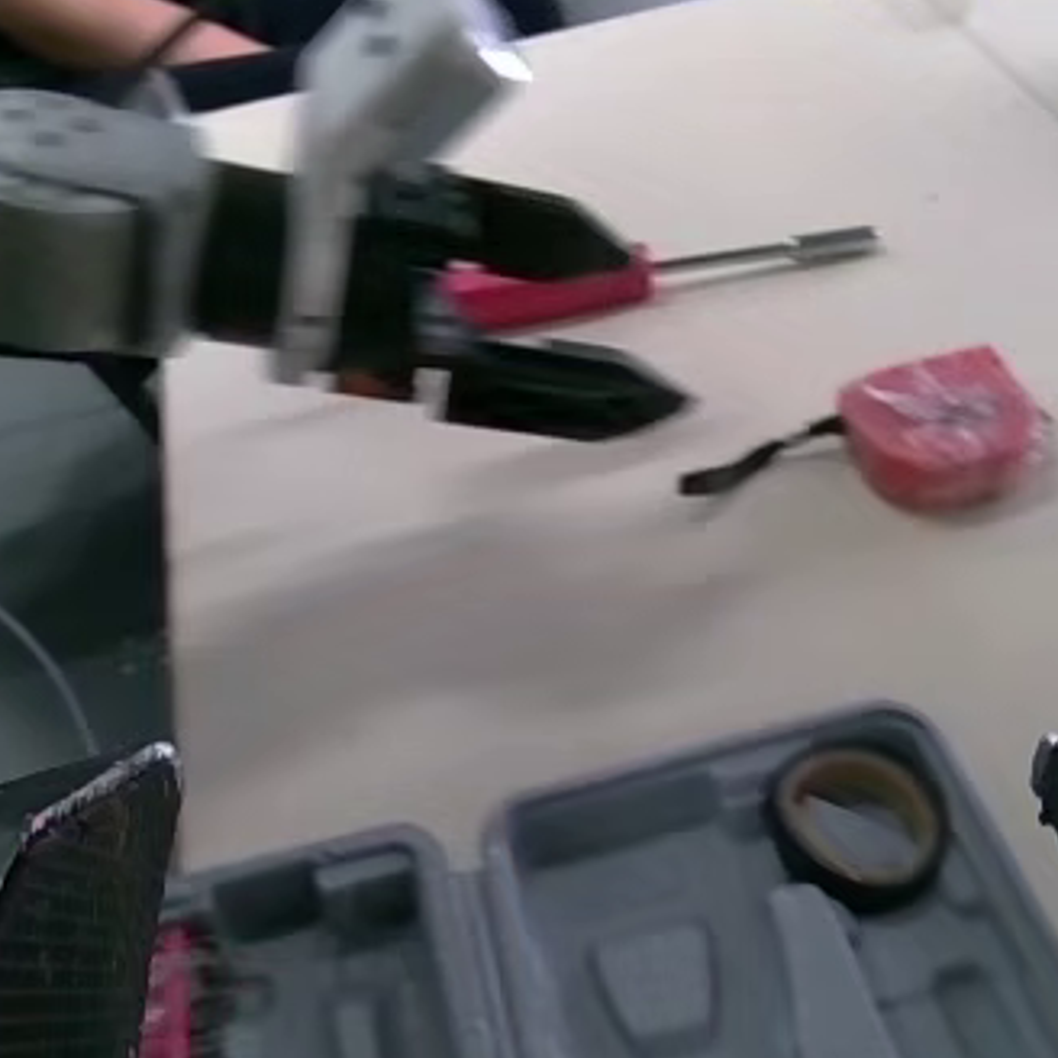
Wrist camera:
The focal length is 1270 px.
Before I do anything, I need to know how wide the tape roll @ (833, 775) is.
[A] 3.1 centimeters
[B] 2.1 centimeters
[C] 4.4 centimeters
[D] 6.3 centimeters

C

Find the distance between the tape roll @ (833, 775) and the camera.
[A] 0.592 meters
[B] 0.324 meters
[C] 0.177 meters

B

